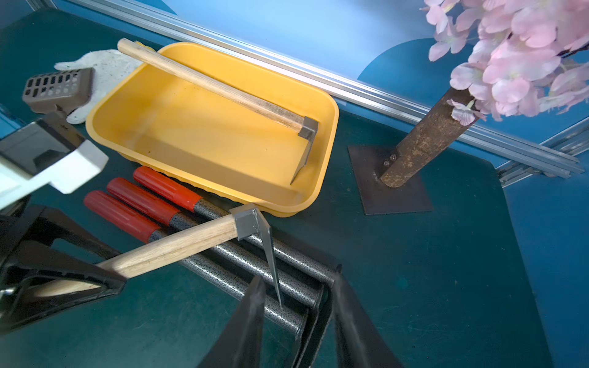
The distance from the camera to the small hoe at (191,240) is 19 centimeters.
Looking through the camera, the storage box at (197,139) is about 40 centimeters away.
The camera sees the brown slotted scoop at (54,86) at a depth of 36 centimeters.
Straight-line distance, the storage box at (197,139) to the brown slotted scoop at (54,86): 25 centimeters.
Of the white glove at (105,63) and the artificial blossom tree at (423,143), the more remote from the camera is the white glove.
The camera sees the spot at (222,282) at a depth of 27 centimeters.
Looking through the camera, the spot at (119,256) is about 20 centimeters away.
